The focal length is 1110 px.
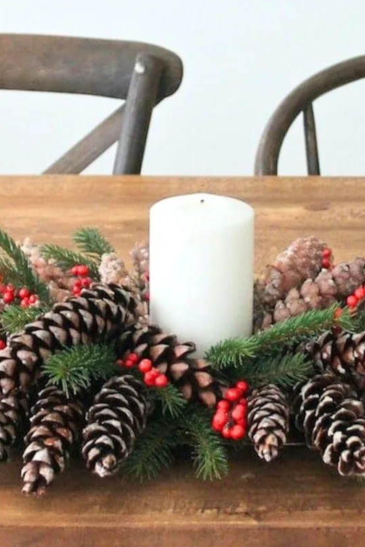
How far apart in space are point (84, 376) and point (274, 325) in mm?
113

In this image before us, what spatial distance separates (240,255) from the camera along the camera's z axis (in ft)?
1.98

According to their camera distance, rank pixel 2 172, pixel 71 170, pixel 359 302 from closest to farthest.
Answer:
pixel 359 302 → pixel 71 170 → pixel 2 172

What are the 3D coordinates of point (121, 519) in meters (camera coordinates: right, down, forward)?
(-0.03, 0.12, 0.56)

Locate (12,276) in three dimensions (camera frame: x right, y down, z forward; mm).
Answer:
(-102, 1, 673)

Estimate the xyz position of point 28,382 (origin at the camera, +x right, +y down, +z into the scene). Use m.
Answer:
(-0.08, 0.06, 0.58)

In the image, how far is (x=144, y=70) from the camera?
1.34 m

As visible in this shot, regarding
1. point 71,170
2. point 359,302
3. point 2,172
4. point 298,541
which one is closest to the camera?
point 298,541

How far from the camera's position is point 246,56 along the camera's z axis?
2594mm

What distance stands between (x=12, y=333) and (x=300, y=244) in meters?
0.19

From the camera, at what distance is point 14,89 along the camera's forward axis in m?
1.40

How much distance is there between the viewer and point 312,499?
57 cm

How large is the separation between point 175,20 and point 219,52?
0.42 feet

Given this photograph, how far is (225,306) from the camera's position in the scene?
612 millimetres

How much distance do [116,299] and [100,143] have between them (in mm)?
789

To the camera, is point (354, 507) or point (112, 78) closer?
point (354, 507)

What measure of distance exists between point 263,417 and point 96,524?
0.32 feet

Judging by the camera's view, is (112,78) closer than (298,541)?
No

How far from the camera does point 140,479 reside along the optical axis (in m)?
0.59

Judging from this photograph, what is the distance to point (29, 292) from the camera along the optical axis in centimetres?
67

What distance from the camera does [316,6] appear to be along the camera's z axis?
2.55 meters

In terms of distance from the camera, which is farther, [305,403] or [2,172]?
[2,172]

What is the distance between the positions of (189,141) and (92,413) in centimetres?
213
